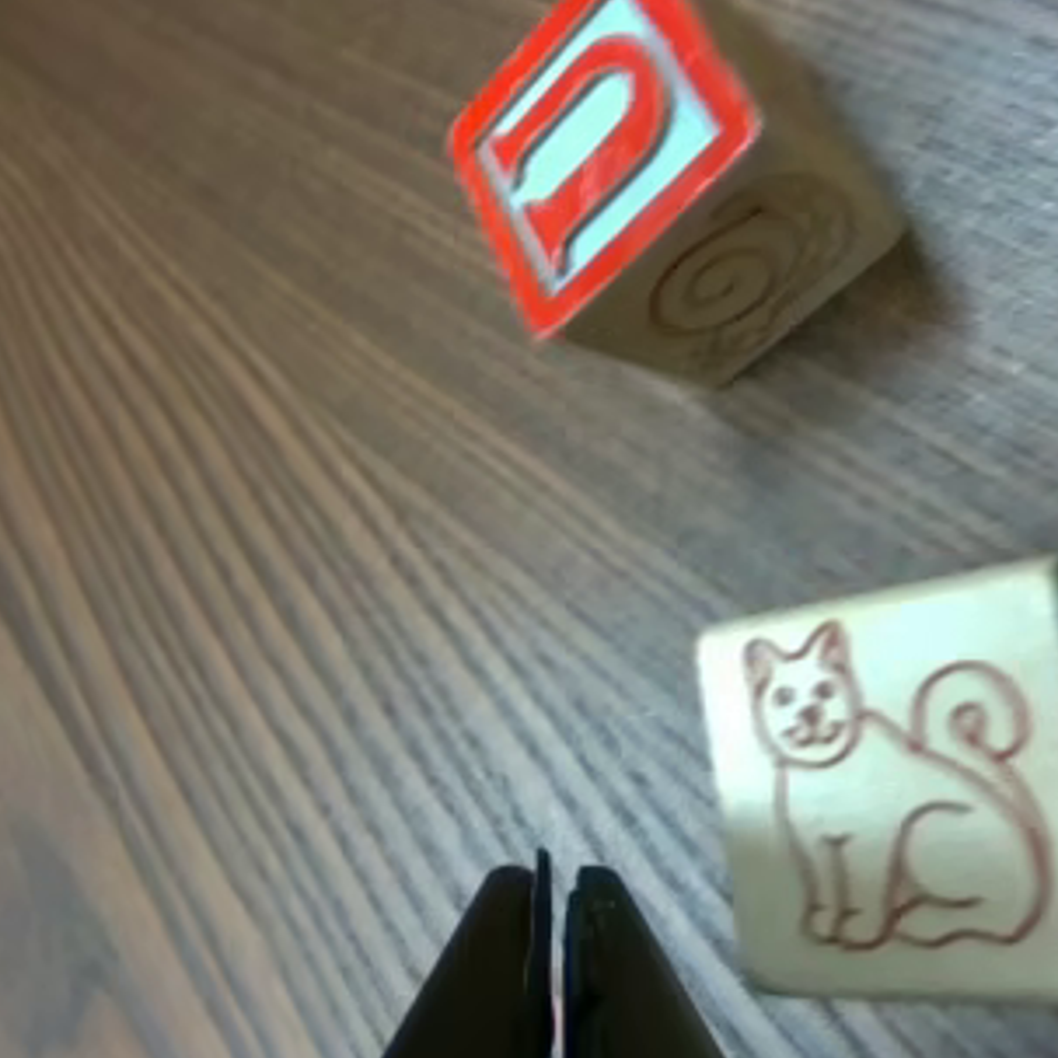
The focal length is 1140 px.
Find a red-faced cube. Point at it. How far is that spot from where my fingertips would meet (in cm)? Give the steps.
Where the fingertips would meet: at (552, 919), depth: about 9.5 cm
Red-faced cube: at (672, 179), depth: about 10.2 cm
Ahead = object depth - fingertip depth = 10.2 - 9.5 = 0.7 cm
Right of the fingertips: about 1.1 cm
Down from the fingertips: about -6.4 cm
Distance = sqrt(ahead^2 + right^2 + down^2) = sqrt(0.7^2 + 1.1^2 + (-6.4)^2) = 6.5 cm
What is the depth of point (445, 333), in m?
0.164
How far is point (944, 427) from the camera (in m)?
0.114
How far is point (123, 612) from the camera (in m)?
0.216
